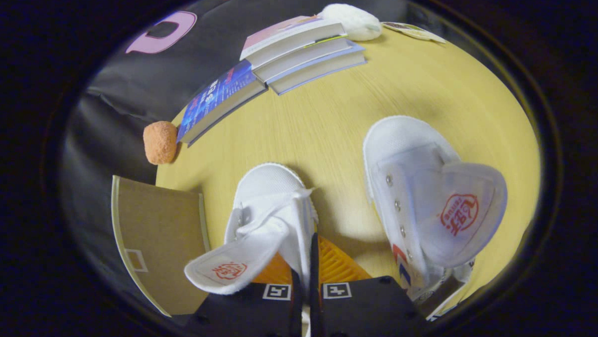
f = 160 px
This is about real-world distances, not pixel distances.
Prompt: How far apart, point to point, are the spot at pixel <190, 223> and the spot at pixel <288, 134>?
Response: 22.6 centimeters.

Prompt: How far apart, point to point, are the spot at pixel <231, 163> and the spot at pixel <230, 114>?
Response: 12.7 centimeters.

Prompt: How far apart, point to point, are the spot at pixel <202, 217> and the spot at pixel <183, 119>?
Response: 31.4 centimeters.

